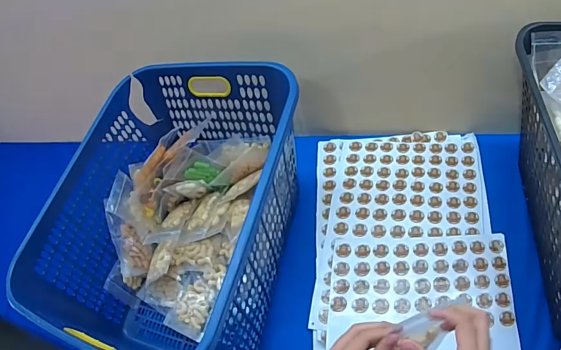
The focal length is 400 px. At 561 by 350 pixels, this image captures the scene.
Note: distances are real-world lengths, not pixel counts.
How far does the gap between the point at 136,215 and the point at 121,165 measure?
0.114 m

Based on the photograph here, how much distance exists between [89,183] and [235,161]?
0.313 m

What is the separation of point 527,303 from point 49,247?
0.889m

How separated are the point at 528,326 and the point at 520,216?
24.5 centimetres

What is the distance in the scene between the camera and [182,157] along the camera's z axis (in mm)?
835

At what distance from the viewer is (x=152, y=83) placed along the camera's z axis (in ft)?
2.755

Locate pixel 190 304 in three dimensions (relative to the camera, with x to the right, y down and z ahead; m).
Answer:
(-0.189, 0.256, 0.750)

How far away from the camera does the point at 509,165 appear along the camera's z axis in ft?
2.615

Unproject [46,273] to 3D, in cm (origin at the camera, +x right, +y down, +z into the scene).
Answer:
(-44.2, 18.1, 62.3)

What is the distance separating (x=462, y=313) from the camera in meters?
0.325

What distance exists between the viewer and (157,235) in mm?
831

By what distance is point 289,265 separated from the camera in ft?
2.622

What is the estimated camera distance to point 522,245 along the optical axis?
67.6 centimetres

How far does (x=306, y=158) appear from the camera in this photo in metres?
0.974

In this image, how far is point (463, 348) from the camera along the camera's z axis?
295 mm

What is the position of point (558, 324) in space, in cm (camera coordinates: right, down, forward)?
(44.7, 26.4, 50.5)
